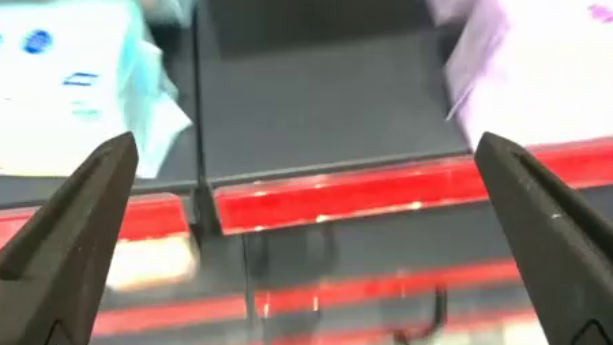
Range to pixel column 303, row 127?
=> 36.8 cm.
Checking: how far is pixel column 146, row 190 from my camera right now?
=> 32.8 cm.
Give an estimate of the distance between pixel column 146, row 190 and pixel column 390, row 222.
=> 52.0 cm.
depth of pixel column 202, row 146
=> 35.9 cm.
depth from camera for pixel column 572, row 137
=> 35.2 cm.
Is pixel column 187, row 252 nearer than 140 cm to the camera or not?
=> Yes.
